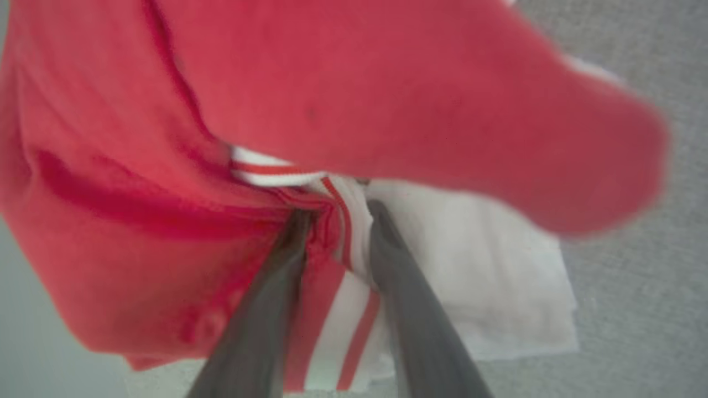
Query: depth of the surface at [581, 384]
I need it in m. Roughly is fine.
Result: 0.10
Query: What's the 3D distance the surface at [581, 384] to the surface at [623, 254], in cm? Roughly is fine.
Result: 5
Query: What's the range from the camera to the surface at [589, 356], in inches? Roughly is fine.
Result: 4
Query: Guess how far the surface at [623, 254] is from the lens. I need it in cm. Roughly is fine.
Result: 8
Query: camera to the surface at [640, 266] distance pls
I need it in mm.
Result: 83
